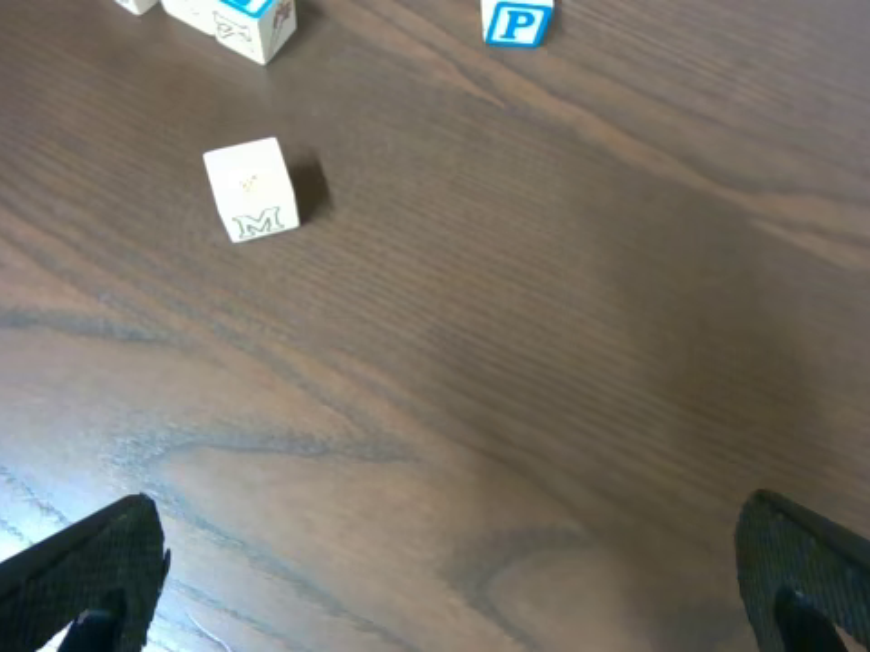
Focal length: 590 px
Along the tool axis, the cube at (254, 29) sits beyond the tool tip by 22.5 cm.
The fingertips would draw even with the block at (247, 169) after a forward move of 17.1 cm.
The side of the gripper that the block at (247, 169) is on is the left.
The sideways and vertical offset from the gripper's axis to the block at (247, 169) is 8.0 cm to the left and 2.9 cm up.
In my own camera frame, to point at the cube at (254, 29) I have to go up.
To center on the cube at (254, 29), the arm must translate left.
